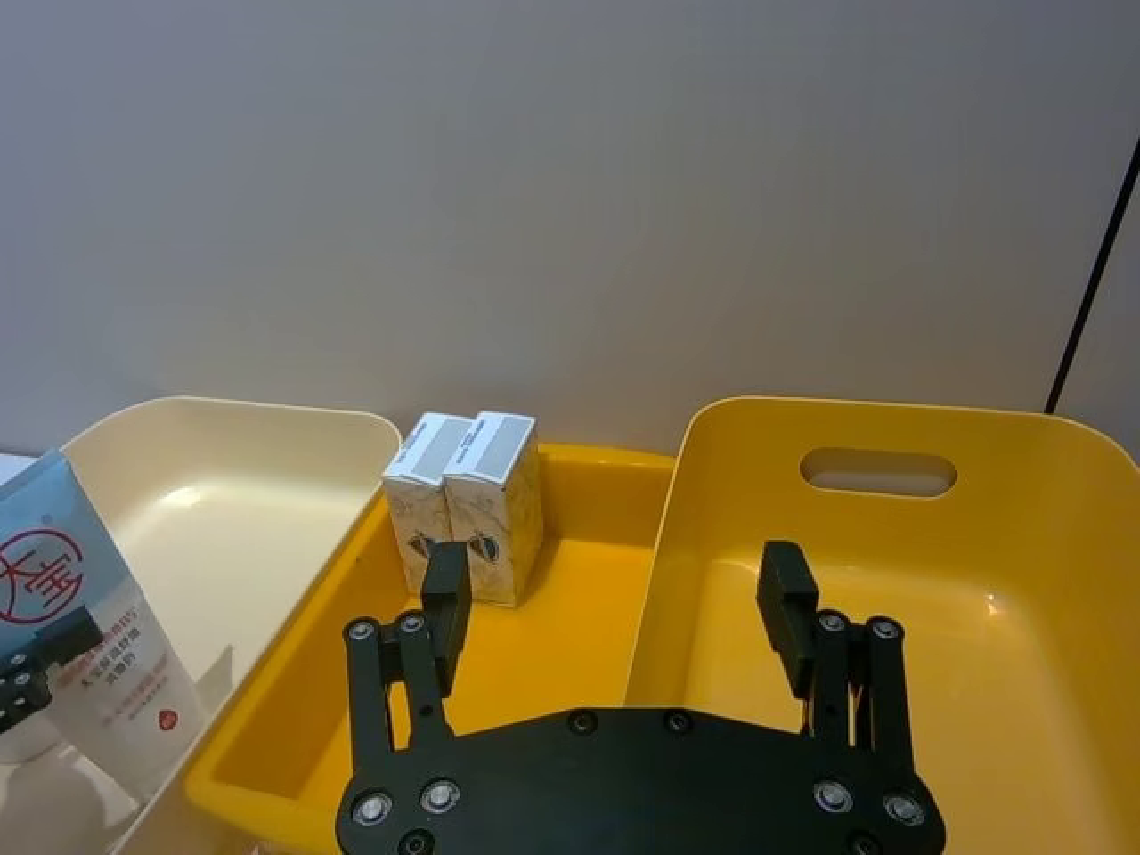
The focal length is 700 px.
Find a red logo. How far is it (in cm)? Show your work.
Position in the image: (41, 579)
Opposite edges: (41, 529), (41, 622)
Apparent span = 622 - 529 = 93 px
Real span ≈ 3.7 cm
Depth = focal length · real span / apparent span = 700 · 3.7 / 93 = 27.8 cm
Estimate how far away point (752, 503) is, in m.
0.415
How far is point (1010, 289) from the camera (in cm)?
31.6
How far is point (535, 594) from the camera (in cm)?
43.4
